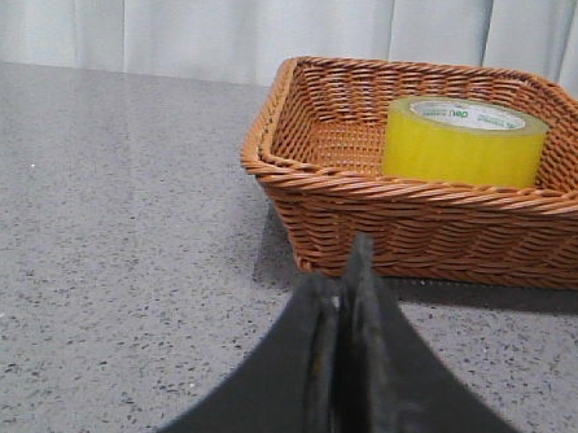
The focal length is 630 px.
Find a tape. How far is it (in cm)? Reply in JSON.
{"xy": [442, 139], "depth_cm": 40.3}
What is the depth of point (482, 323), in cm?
31.2
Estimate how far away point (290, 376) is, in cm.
8.1
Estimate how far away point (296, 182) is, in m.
0.288
